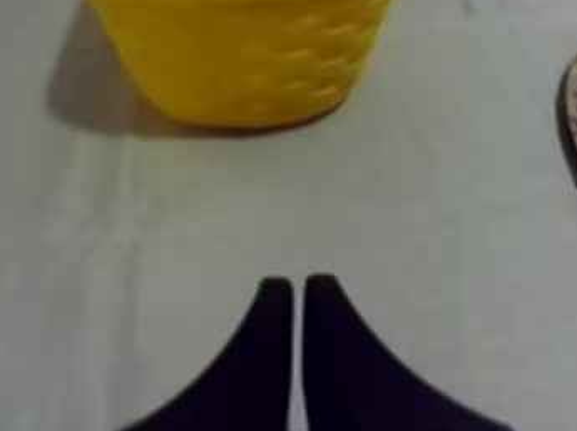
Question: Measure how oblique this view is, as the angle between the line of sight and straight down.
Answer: 40 deg

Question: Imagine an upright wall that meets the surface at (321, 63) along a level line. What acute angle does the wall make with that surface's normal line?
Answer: 82 deg

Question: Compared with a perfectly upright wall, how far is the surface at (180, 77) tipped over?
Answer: 9 deg

